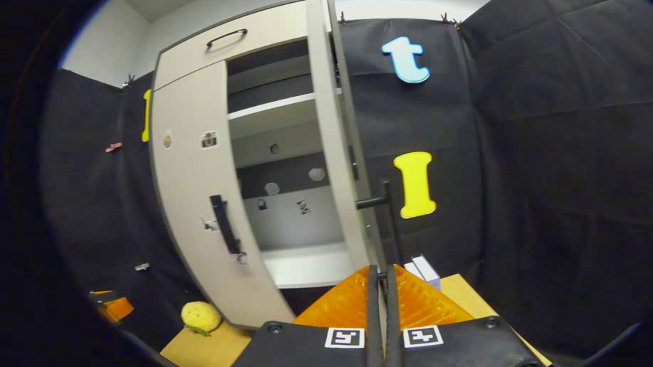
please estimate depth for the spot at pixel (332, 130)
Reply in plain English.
The depth is 17.5 centimeters.
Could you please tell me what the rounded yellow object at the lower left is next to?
The rounded yellow object is next to the bottom of the white cabinet.
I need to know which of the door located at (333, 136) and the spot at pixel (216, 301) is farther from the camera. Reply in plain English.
The spot at pixel (216, 301) sits farther back.
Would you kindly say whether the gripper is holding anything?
The gripper does not appear to be holding any object.
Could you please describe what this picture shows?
A gripper with orange parts and black-and-white markers faces an open white cabinet, with dark fabric behind it carrying a blue letter t and yellow I-shaped pieces.
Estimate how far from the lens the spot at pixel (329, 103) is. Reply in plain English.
Close to 17.3 centimeters.
